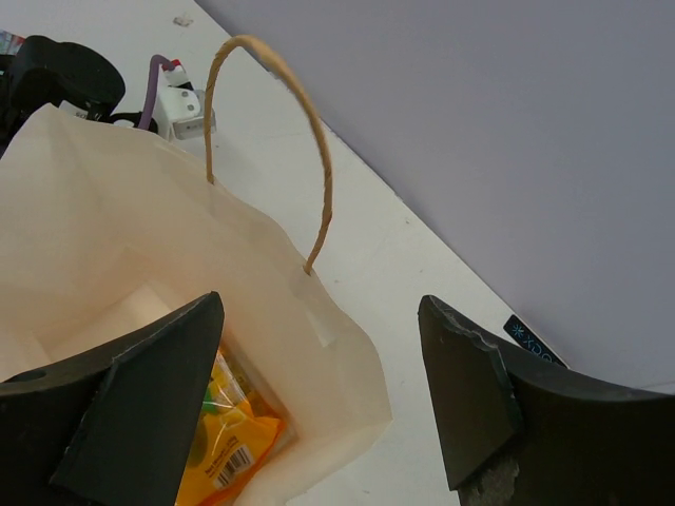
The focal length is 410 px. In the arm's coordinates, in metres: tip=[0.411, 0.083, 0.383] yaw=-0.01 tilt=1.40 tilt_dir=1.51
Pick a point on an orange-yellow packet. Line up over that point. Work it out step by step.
Orange-yellow packet: at (239, 429)
Going straight down, the gripper lands at: (246, 417)
Offset right in the image ≈ -0.004 m
Offset up in the image ≈ -0.011 m
Image right, in the arm's axes = (cos(yaw), sin(yaw)) = (cos(-0.01), sin(-0.01)) = (1.000, -0.010)
Image up, in the arm's axes = (-sin(yaw), cos(yaw)) = (0.010, 1.000)
Move = offset right × image right + offset up × image up = -0.004 × (1.000, -0.010) + (-0.011) × (0.010, 1.000) = (-0.004, -0.011) m
New position = tip + move = (0.411, 0.083) + (-0.004, -0.011) = (0.407, 0.072) m
Distance to move = √((-0.004)² + (-0.011)²) = 0.012 m
Lined up before the move (within 0.02 m)? 0.012 < 0.02, so yes
